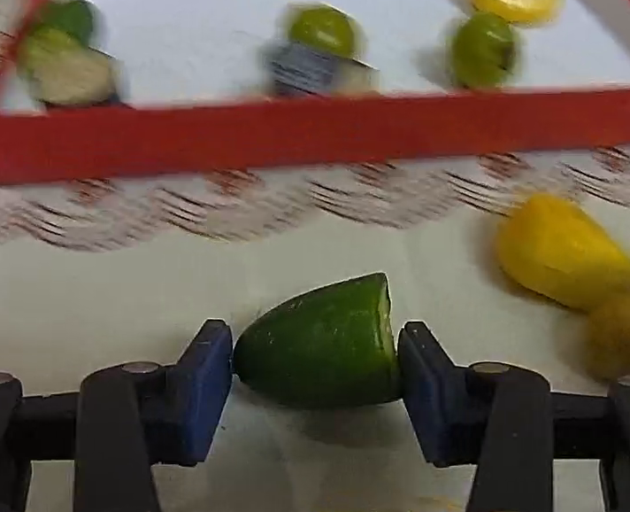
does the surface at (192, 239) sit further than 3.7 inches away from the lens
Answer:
Yes
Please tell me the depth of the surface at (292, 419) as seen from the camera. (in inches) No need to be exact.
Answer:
About 7 inches.
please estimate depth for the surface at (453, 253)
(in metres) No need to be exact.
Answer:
Its depth is about 0.22 metres.
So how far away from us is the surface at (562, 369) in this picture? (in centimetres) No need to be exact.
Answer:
Maybe 18 centimetres.
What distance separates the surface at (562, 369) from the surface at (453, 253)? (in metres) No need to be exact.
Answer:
Close to 0.05 metres.
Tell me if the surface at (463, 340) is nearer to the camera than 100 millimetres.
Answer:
No
